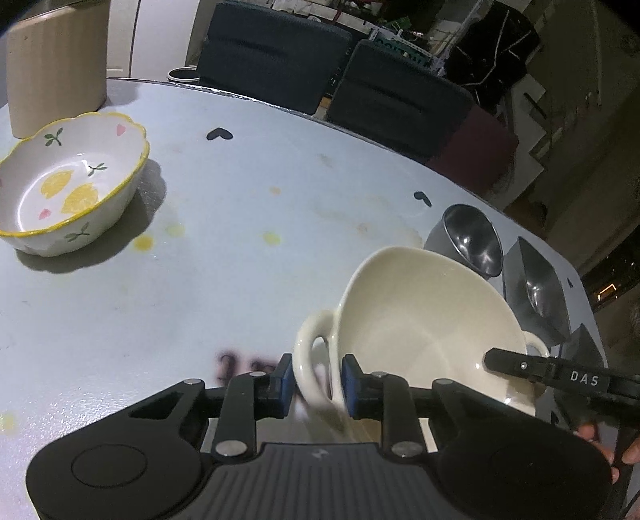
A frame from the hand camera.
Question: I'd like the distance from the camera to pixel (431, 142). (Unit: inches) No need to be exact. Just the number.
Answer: 31

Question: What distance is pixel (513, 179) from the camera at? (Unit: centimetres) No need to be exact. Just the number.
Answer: 181

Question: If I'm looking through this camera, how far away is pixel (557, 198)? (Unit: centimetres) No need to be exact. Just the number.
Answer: 209

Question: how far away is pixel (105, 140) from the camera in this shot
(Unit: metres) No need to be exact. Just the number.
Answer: 0.19

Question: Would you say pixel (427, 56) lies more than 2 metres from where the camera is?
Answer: No

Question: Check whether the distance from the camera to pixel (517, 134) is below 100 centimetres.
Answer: No

